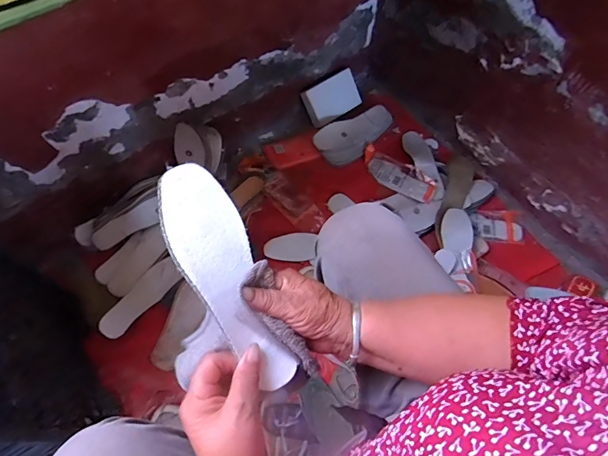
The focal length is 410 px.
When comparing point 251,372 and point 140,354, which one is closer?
point 251,372

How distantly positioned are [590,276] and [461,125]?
0.47 m

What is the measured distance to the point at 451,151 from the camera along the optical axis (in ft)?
3.58

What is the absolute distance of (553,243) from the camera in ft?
3.23

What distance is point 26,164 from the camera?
72.7 cm

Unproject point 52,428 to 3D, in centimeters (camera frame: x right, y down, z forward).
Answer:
(-35.7, 28.4, 57.8)

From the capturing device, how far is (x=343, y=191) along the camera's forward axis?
1.03m

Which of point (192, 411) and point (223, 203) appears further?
point (223, 203)

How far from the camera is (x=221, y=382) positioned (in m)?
0.35

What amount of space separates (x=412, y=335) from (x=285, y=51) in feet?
2.58

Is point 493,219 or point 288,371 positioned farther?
point 493,219

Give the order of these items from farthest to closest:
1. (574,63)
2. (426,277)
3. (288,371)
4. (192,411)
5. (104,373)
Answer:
(104,373) > (574,63) > (426,277) > (288,371) > (192,411)

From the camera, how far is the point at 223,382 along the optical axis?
0.36 m

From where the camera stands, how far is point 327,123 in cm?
111.0

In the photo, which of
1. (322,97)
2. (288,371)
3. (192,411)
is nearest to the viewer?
(192,411)

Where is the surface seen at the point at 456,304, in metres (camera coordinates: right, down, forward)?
(0.147, 0.073, 0.393)

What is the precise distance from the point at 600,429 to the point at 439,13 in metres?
0.93

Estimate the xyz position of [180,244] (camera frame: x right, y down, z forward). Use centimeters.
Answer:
(-11.1, 1.4, 36.6)

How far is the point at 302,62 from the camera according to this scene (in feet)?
3.39

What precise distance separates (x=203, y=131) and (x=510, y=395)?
817 mm

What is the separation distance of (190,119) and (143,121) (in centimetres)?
10.5

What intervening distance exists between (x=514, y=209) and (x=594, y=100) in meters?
0.34

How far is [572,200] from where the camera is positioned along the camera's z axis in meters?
0.90
